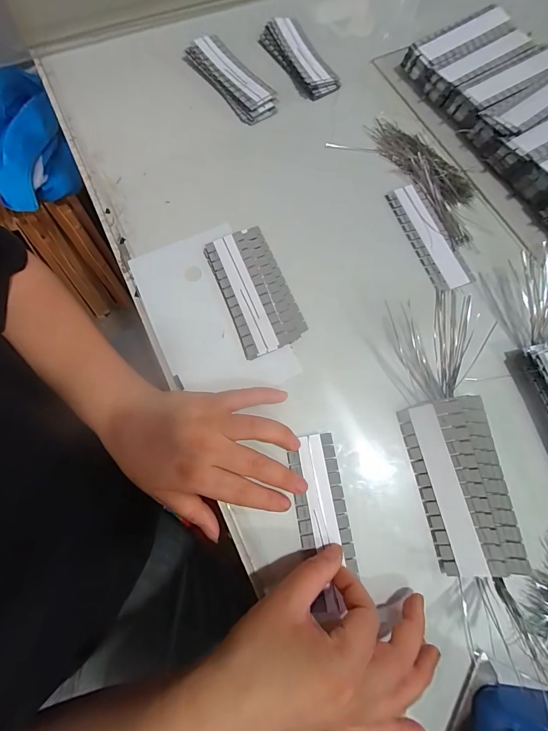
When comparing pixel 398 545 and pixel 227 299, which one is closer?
pixel 398 545

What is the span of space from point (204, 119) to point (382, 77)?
0.225m

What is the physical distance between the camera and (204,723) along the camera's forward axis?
0.199m

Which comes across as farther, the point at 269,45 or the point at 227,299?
the point at 269,45

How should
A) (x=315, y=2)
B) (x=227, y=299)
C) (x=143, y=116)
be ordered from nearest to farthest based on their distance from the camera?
(x=227, y=299) → (x=143, y=116) → (x=315, y=2)

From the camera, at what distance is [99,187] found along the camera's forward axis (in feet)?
1.157

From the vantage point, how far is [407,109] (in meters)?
0.379

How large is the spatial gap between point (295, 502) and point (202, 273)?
22.9 cm

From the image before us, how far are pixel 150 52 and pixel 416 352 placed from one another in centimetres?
49.4

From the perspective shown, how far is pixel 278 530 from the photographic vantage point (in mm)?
276

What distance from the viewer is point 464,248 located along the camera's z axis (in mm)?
335

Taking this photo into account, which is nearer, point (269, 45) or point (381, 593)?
point (381, 593)

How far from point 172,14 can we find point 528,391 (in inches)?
23.77

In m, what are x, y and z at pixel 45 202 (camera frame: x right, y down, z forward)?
(-0.478, -0.341, 0.685)

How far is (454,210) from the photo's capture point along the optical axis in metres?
0.345

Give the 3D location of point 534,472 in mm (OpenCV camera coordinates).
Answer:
(219, 90, 284)

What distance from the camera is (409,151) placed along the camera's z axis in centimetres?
35.7

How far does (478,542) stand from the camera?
255 mm

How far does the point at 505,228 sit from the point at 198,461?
38.2 cm

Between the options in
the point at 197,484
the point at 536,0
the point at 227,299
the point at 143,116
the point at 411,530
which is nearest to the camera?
the point at 197,484

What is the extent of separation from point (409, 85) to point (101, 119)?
0.374 m

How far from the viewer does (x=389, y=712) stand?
0.716 feet

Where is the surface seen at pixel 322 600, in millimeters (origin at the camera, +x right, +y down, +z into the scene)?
(37, 178, 265)
